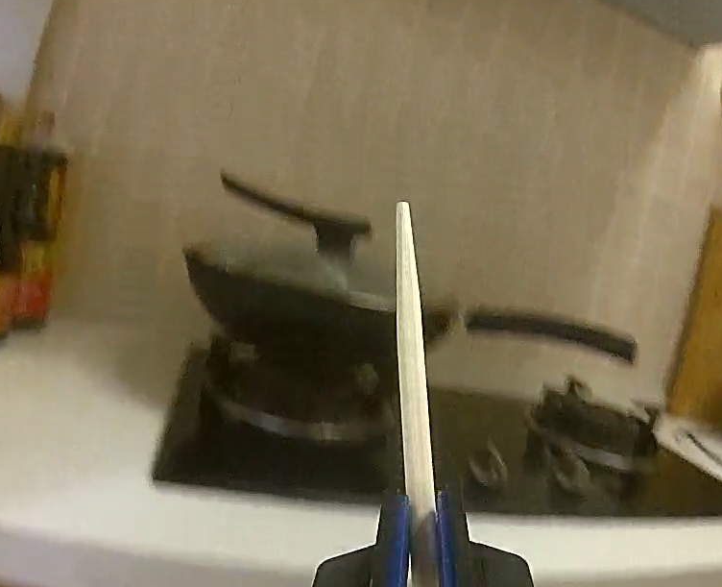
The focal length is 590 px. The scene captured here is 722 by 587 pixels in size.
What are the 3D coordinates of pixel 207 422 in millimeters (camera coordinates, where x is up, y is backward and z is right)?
(-127, -575, -157)

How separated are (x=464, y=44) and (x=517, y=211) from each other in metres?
0.309

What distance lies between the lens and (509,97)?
967 mm

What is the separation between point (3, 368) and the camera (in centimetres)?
58.4

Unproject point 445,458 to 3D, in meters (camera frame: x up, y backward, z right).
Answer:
(-0.176, -0.606, 0.090)

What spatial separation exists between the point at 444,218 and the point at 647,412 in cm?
45.9

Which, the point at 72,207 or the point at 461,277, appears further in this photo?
the point at 461,277

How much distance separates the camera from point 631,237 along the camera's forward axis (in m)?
1.058

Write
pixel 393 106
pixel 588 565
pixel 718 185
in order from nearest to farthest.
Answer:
pixel 588 565
pixel 393 106
pixel 718 185

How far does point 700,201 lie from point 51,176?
118.4 centimetres

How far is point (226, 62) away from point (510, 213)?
1.780 feet

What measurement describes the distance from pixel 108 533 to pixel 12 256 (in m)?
0.450

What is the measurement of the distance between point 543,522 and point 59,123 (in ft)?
2.902

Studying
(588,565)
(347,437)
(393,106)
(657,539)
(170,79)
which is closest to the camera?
(588,565)

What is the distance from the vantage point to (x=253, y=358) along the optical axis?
0.687 metres

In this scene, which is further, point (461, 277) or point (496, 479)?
point (461, 277)

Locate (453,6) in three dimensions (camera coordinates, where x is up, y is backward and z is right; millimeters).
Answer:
(498, -922, 145)

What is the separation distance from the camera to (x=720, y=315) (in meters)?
1.093

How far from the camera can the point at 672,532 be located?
517mm

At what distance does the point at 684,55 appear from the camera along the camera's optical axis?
1.017 m

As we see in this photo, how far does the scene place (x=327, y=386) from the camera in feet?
2.247

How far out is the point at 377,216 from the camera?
3.153 feet

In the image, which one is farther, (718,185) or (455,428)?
(718,185)
